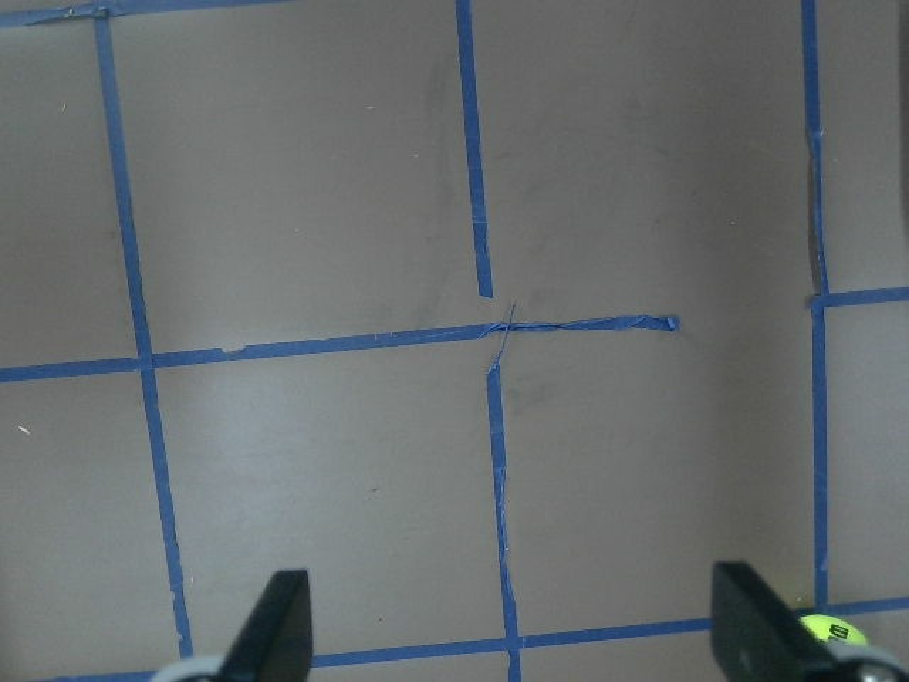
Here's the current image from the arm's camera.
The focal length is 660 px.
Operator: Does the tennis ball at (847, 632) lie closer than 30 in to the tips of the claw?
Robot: Yep
